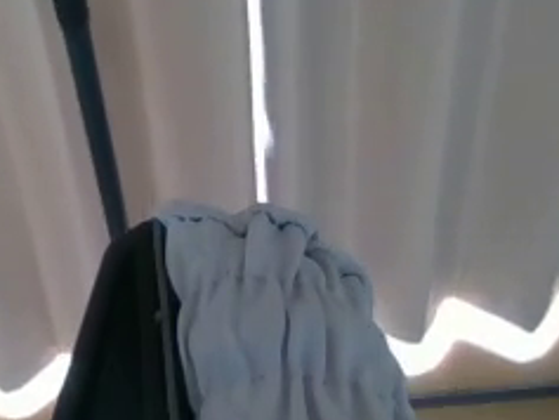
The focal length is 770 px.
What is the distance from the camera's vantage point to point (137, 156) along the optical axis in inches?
37.54

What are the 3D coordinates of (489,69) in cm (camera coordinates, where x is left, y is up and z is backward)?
(-22.7, 15.4, -93.5)

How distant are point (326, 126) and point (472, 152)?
195 mm

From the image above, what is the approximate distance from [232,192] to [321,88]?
0.561 feet

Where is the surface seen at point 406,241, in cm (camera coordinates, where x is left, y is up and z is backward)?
(-16.5, -4.4, -108.2)

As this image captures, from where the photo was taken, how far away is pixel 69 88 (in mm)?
832

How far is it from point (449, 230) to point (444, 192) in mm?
80

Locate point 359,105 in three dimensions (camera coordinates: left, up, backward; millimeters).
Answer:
(-87, 120, -936)

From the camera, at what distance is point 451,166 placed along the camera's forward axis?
3.307ft

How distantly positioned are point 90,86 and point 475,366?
814 millimetres

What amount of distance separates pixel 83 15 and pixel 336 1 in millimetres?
324

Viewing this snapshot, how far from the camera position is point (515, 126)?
3.259 feet

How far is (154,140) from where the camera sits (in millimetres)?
947

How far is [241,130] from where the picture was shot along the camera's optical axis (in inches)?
36.17

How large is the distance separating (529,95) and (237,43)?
0.35 meters

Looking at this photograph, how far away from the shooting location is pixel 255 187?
97.3 centimetres

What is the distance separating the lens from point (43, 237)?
1.02 m

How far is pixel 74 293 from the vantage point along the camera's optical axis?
42.95 inches
